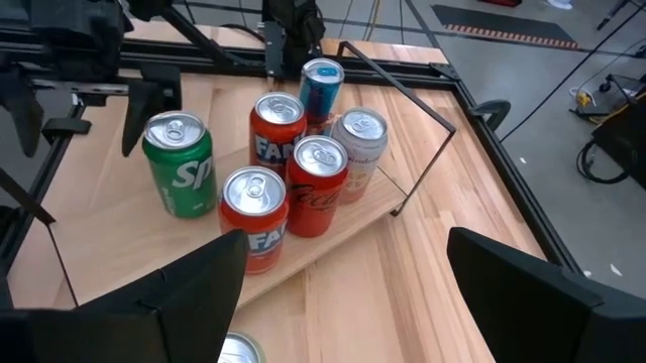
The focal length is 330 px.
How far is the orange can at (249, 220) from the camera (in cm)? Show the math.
True span ≈ 5.9 cm
Edge pixels: (220, 220), (286, 220)
Apparent span = 286 − 220 = 66 px
Depth = focal length × true span ÷ apparent span = 330 × 5.9 ÷ 66 = 29.5 cm
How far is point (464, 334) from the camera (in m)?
0.413
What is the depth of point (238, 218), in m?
0.282
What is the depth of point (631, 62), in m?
3.159
